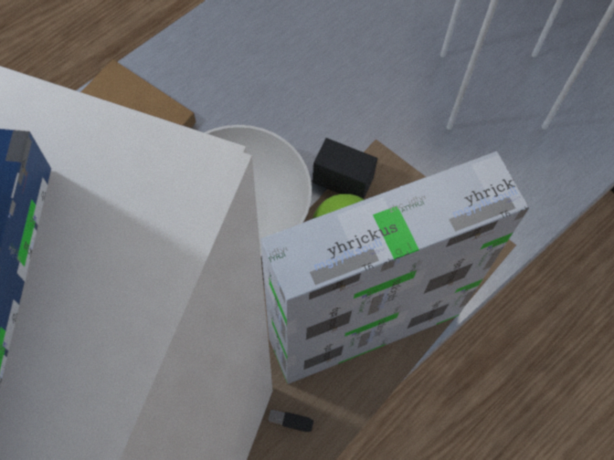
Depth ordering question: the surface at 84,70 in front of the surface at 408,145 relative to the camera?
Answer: No
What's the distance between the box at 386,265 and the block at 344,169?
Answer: 30.3 cm
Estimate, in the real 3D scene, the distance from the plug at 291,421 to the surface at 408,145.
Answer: 35.6 cm
